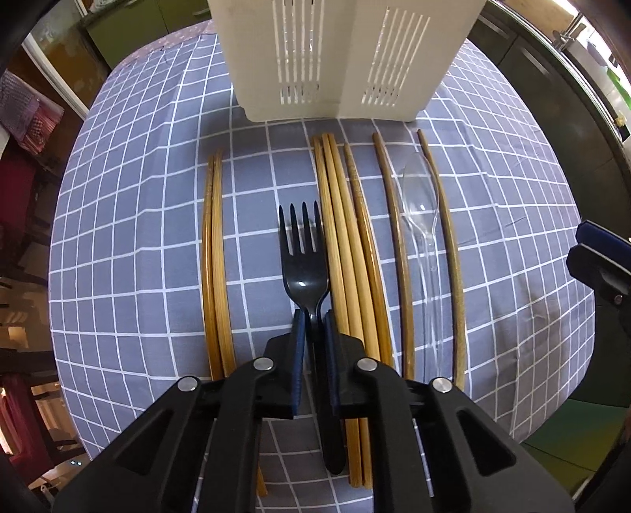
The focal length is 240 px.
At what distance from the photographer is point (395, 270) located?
0.136 m

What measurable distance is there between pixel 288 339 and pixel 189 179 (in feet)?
0.404

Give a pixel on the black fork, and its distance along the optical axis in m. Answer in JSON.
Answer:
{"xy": [304, 257], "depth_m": 0.134}

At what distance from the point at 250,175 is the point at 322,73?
3.08 inches

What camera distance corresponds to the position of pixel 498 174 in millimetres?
155

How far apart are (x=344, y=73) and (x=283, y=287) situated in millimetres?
131

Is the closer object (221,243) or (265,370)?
(265,370)

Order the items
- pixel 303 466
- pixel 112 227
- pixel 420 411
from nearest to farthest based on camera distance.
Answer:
pixel 420 411
pixel 303 466
pixel 112 227

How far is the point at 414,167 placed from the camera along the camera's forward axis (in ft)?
0.492

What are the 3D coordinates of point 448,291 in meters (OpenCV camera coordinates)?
(0.085, 0.021, 0.134)

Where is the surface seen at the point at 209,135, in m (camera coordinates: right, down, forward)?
(-0.077, -0.091, 0.151)

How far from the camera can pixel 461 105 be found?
16.9cm

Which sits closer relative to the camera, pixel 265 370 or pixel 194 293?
pixel 265 370

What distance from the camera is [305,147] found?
150 mm

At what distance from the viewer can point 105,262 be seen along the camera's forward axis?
0.428 feet

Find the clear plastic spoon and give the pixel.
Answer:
(420, 213)

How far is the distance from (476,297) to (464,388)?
0.062 m

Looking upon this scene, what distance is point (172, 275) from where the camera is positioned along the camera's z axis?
0.131 metres

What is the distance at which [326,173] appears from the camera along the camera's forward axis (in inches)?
5.76
